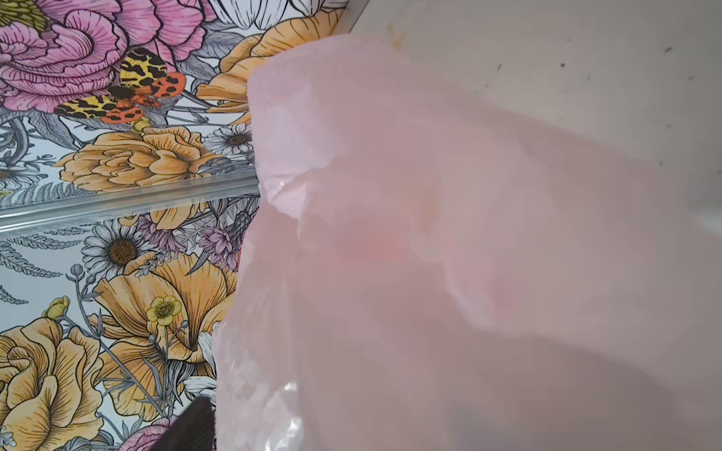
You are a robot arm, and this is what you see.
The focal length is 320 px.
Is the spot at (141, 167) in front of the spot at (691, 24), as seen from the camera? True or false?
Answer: false
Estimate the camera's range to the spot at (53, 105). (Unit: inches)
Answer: 13.0
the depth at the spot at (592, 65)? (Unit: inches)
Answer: 6.8
